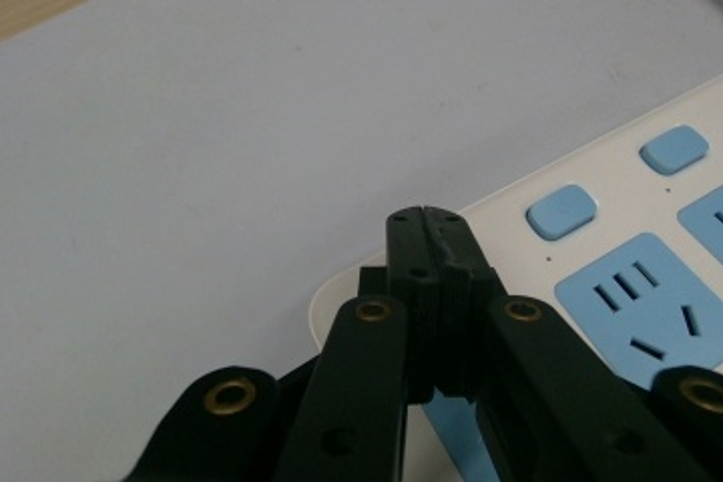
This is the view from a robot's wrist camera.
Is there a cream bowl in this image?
No.
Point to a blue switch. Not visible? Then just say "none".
(561, 211)
